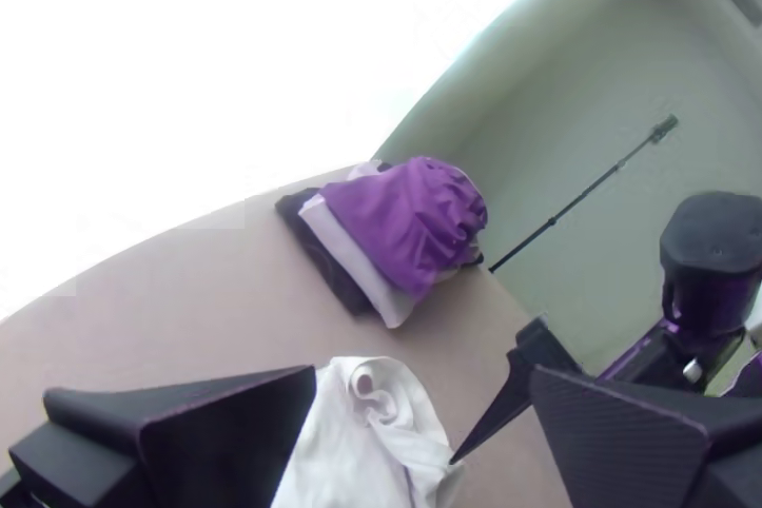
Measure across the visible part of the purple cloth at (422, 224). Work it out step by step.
Physical size ≈ 15.6 cm
Endpoints: (382, 172), (454, 266)
Apparent size = √((454 - 382)² + (266 - 172)²) = 118 px
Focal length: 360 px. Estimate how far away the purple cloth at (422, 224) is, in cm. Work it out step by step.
Distance from the camera = focal length · physical size / apparent size = 360 · 15.6 / 118 = 47.6 cm
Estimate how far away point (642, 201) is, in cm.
144.2
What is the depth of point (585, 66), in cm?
132.2
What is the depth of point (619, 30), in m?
1.181
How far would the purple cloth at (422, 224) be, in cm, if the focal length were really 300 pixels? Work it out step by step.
Distance from the camera = focal length · physical size / apparent size = 300 · 15.6 / 118 = 39.7 cm
